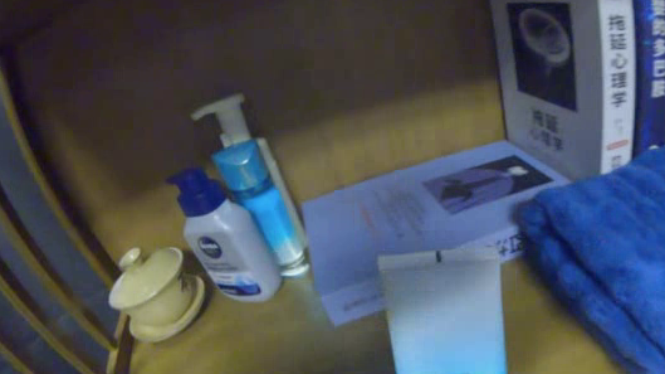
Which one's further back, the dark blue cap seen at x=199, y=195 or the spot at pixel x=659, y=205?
The dark blue cap seen at x=199, y=195.
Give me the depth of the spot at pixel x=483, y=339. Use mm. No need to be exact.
103 millimetres.
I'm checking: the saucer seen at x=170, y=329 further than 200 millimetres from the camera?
Yes.
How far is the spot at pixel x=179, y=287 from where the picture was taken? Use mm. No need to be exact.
337 millimetres.
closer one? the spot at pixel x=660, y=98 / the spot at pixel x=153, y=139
The spot at pixel x=660, y=98.
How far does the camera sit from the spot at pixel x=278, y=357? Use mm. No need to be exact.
278 millimetres.
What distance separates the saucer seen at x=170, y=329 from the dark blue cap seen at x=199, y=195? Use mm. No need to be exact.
138 millimetres.
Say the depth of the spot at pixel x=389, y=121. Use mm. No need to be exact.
408 millimetres.
